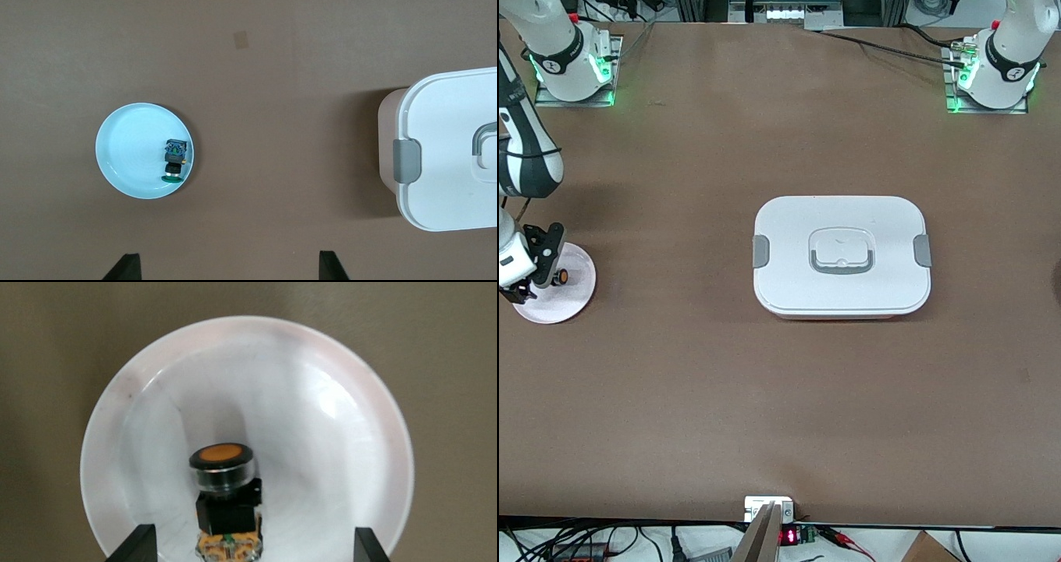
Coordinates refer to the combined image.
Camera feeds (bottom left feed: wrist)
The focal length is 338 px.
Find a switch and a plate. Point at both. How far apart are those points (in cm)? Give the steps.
Switch: at (225, 503), depth ≈ 17.5 cm
Plate: at (348, 420), depth ≈ 19.3 cm
Gap in the image plane ≈ 8.0 cm
Depth gap = 19.3 − 17.5 = 1.8 cm
Total distance = √(gap in the image plane² + depth gap²) = √(8.0² + 1.8²) = 8.2 cm
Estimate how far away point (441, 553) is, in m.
0.220
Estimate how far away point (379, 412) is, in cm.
18.9
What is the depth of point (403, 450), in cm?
19.1
